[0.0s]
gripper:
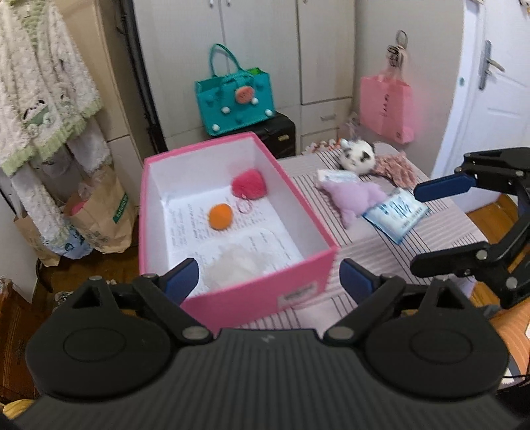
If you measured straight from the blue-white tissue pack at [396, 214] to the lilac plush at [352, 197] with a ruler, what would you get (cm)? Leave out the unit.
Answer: 8.7
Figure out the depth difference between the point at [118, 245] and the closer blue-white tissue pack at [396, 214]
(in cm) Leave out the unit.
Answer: 59.2
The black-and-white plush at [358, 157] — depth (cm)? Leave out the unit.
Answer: 46.3
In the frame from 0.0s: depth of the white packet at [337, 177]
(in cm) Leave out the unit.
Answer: 47.1
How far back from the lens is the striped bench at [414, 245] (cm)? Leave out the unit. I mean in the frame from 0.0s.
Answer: 36.3
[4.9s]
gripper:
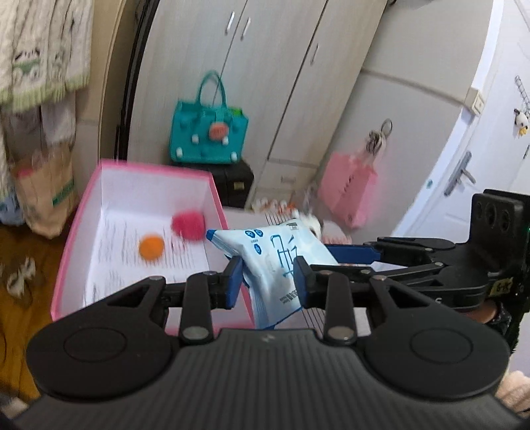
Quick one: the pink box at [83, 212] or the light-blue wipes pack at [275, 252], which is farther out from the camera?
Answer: pink box
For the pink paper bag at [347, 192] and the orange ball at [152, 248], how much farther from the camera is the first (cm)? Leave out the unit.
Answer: 75.9
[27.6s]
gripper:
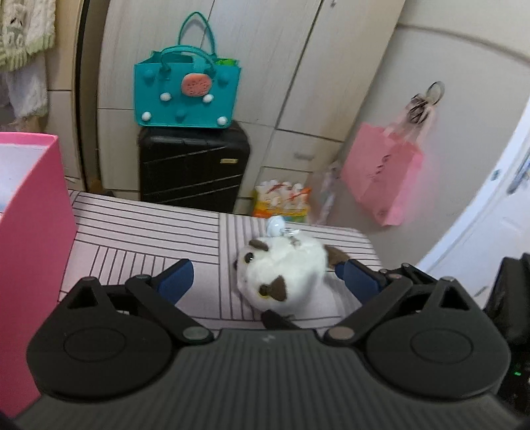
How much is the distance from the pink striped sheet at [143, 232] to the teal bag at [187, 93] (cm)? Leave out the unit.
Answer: 48.9
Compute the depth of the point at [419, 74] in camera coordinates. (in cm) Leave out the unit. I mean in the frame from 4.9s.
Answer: 82.2
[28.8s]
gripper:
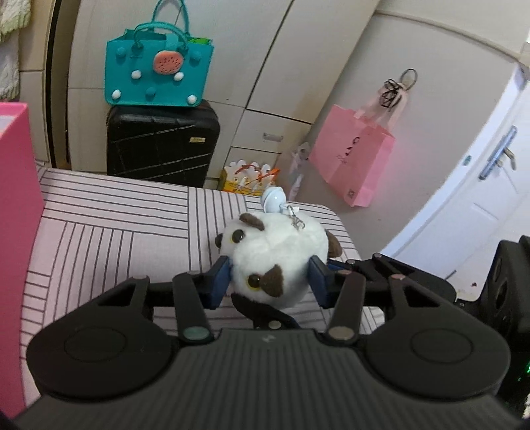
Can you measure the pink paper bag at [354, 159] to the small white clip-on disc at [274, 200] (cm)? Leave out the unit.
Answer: 66.8
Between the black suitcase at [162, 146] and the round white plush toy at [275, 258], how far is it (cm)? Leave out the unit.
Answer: 64.6
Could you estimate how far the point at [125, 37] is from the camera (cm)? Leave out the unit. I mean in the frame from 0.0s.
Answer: 85.8
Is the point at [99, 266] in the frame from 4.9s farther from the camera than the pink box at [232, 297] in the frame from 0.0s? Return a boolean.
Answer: True
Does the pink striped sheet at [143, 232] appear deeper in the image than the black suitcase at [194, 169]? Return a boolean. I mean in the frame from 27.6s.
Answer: False
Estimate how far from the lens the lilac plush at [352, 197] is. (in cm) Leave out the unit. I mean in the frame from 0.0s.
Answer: 41.1
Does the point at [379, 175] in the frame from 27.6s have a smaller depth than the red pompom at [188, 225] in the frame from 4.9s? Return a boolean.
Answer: False
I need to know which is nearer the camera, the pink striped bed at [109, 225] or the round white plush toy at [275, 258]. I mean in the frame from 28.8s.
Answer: round white plush toy
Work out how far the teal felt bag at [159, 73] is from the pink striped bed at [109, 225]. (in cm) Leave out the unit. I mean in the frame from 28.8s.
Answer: 51.6
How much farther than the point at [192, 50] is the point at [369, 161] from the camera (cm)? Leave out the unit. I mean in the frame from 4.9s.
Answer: 23.4
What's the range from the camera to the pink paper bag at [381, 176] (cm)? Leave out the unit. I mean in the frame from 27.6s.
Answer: 75.9
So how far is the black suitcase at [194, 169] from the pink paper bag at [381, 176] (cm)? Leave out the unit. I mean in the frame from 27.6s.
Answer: 60.3
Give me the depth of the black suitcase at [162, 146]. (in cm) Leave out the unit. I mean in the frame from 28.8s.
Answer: 67.2
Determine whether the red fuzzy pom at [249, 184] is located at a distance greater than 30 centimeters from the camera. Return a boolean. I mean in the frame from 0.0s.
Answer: True
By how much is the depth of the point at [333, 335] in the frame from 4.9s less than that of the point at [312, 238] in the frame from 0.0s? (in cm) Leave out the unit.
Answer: 24.4
